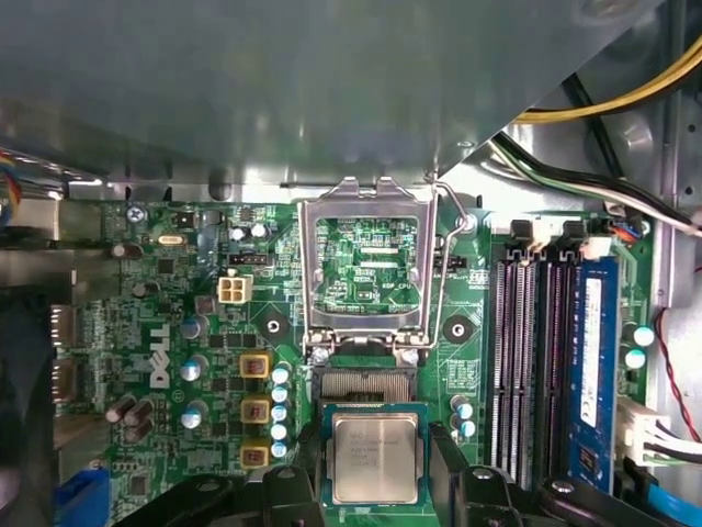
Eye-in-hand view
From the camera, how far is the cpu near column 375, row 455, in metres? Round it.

0.15

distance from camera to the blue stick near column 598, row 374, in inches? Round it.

6

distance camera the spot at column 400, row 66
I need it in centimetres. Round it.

6

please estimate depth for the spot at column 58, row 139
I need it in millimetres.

114

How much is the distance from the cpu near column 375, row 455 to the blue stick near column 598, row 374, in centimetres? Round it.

8

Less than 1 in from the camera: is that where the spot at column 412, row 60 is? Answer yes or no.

No.

